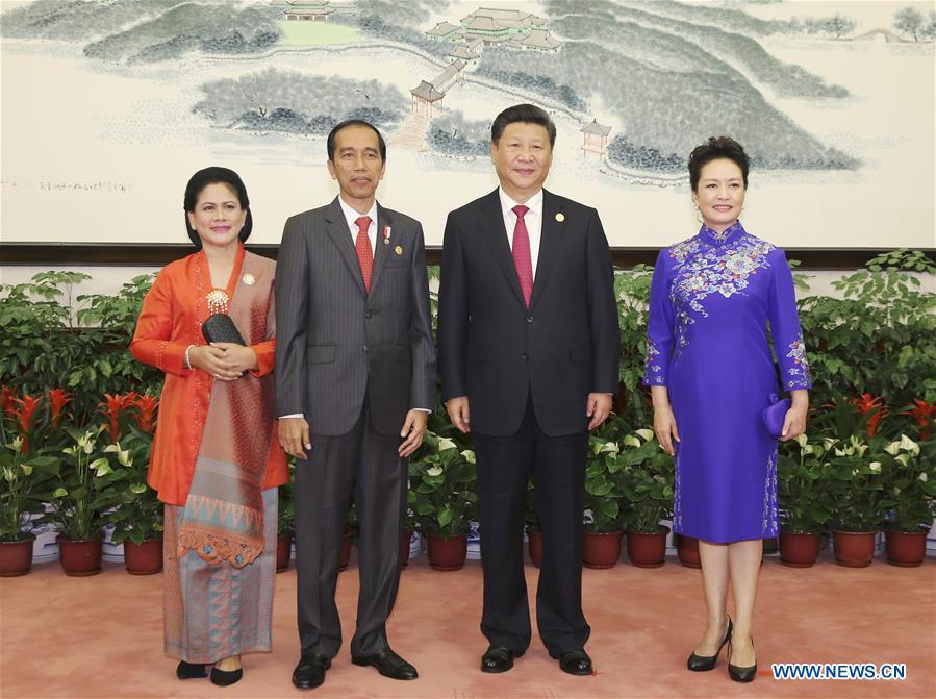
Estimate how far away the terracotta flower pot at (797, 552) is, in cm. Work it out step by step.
Edge pixels: (779, 549), (819, 549)
Real size ~ 17.2 cm
Apparent size = 819 - 779 = 40 px
Focal length ~ 910 px
Distance from the camera = focal length * real size / apparent size = 910 * 17.2 / 40 = 391.3 cm
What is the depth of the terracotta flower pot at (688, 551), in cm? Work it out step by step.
Edge pixels: (685, 536), (689, 567)
Real size ~ 13.4 cm
Apparent size = sqrt((689 - 685)**2 + (567 - 536)**2) = 31 px
Distance from the camera = focal length * real size / apparent size = 910 * 13.4 / 31 = 393.4 cm
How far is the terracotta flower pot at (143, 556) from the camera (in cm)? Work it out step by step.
Edge pixels: (124, 556), (162, 556)
Real size ~ 15.8 cm
Apparent size = 162 - 124 = 38 px
Distance from the camera = focal length * real size / apparent size = 910 * 15.8 / 38 = 378.4 cm
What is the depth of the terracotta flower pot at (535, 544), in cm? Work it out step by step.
Edge pixels: (533, 527), (535, 566)
Real size ~ 17.3 cm
Apparent size = sqrt((535 - 533)**2 + (566 - 527)**2) = 39 px
Distance from the camera = focal length * real size / apparent size = 910 * 17.3 / 39 = 403.7 cm
